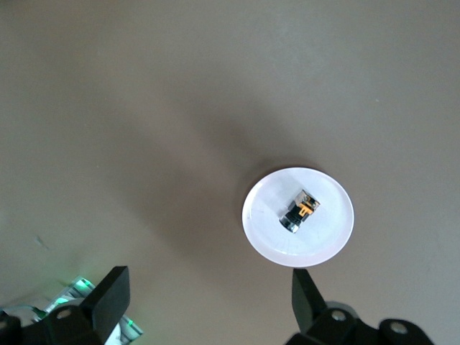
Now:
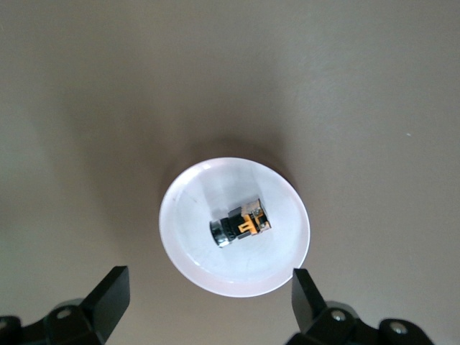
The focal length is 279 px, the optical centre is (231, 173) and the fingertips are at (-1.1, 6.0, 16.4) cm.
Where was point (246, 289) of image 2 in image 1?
[326, 253]
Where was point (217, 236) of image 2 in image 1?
[288, 226]
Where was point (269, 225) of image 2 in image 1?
[318, 202]
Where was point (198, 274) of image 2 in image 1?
[289, 259]
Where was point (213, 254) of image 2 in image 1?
[292, 241]
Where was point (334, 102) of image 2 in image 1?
[318, 105]
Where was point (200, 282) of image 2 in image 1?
[293, 264]
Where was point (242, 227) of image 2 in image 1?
[301, 212]
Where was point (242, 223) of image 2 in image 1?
[300, 210]
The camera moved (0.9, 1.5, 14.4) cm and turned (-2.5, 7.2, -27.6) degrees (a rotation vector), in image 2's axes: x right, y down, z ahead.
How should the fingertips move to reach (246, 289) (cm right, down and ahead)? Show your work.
Same point in image 1: (326, 253)
Lens distortion: small
With the camera's turn undone = (326, 253) rotated by (2.5, -7.2, 27.6) degrees = (246, 264)
Shift in y = 264 − 289 = -25 px
Pixels from centre = 264 − 173 = 91 px
Depth = (focal length × move down − pixels from centre × move ahead) ÷ shift = (279 × 1.5 − 91 × 14.4) ÷ (-25) = (418.5 − 1310.4) ÷ (-25) = -891.9 ÷ (-25) = 35.7 cm
Right of the camera = (x − centre x) × depth ÷ focal length = (246 − 231) × 35.7 ÷ 279 = 1.9 cm
Down from the camera = (y − centre y) × depth ÷ focal length = (289 − 173) × 35.7 ÷ 279 = 14.8 cm
From the fingertips = (right, down, depth) − fingertips = (1.9, 14.8, 35.7) − (-1.1, 6.0, 16.4) = (3.0, 8.8, 19.3) cm
Would the fingertips close on that exact spot? no
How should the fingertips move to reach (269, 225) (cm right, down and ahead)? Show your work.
Same point in image 1: (318, 202)
Lens distortion: small
With the camera's turn undone = (318, 202) rotated by (2.5, -7.2, 27.6) degrees = (262, 217)
Shift in y = 217 − 225 = -8 px, too small to triangulate
Depth by eye ≈ 31.5 cm
Right of the camera = (x − centre x) × depth ÷ focal length = (269 − 231) × 31.5 ÷ 279 = 4.3 cm
Down from the camera = (y − centre y) × depth ÷ focal length = (225 − 173) × 31.5 ÷ 279 = 5.9 cm
From the fingertips = (right, down, depth) − fingertips = (4.3, 5.9, 31.5) − (-1.1, 6.0, 16.4) = (5.4, -0.1, 15.1) cm
Would the fingertips close on that exact spot? no
